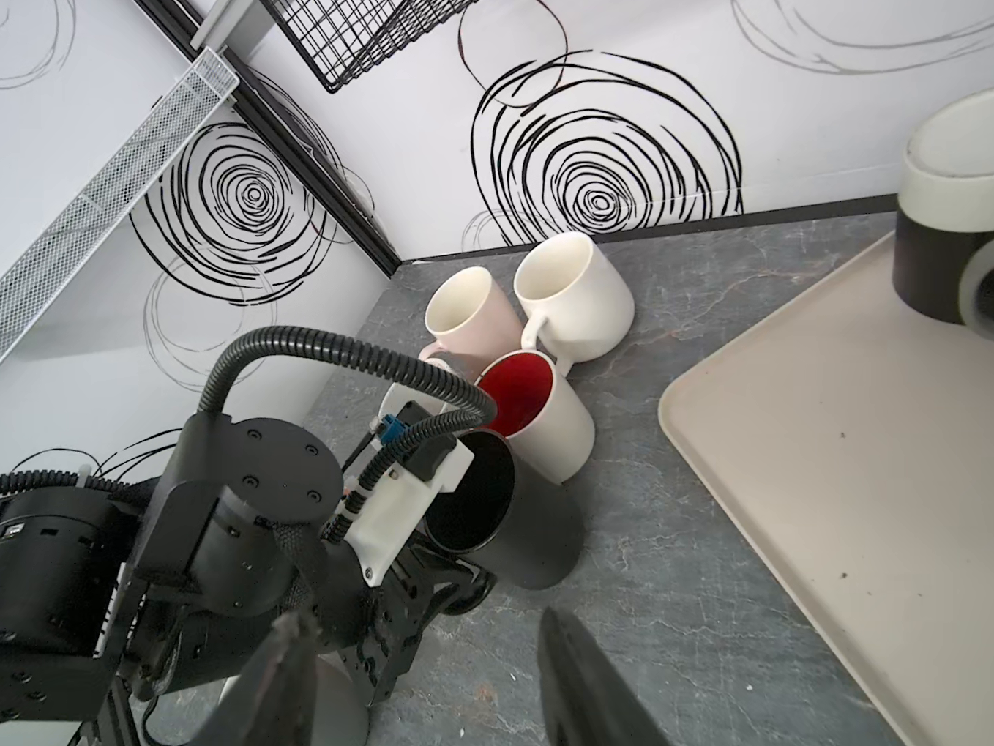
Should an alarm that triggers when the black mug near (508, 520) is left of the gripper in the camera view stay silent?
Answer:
yes
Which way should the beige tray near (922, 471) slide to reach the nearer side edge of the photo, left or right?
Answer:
right
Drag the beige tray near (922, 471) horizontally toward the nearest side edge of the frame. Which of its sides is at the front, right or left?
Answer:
right
